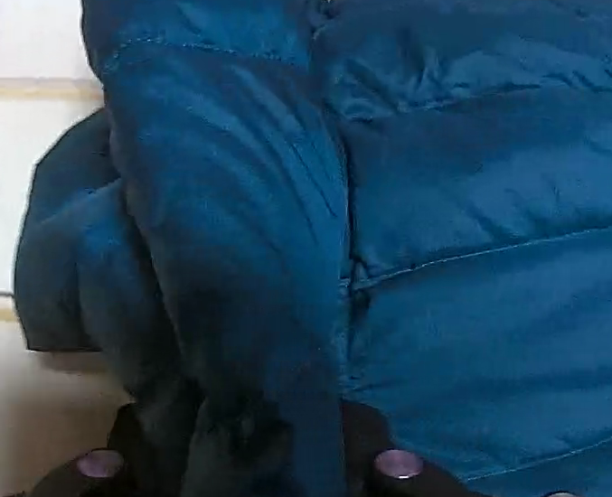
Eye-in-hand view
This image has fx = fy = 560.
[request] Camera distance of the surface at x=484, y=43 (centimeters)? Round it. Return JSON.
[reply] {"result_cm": 16}
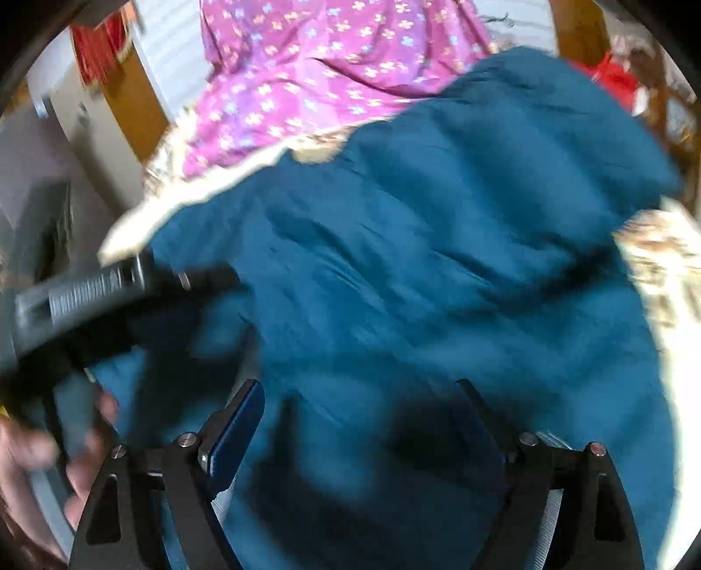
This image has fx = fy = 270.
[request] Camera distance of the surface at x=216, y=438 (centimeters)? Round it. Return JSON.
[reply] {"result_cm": 7}
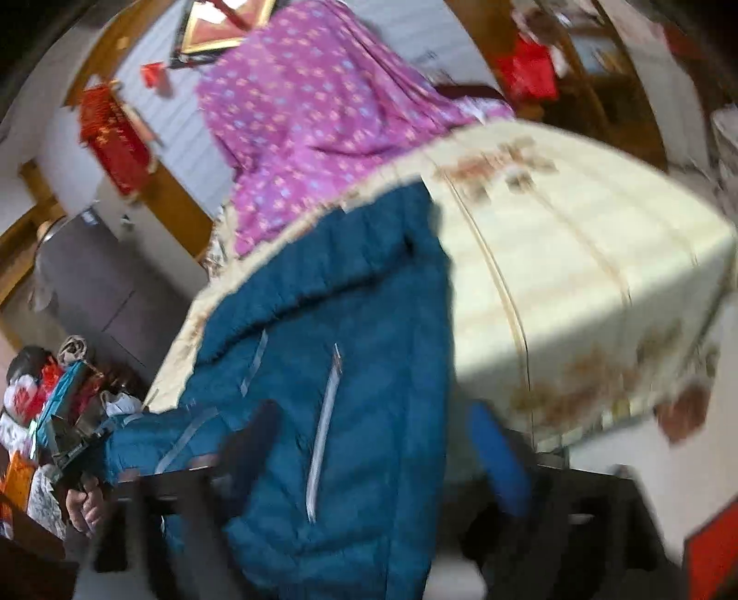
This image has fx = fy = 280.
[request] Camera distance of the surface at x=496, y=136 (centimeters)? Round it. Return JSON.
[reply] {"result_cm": 55}
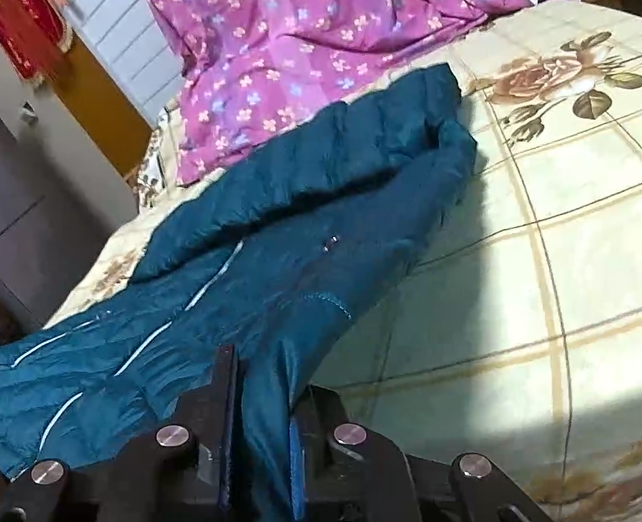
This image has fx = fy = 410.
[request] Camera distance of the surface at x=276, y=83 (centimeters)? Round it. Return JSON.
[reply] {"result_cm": 107}
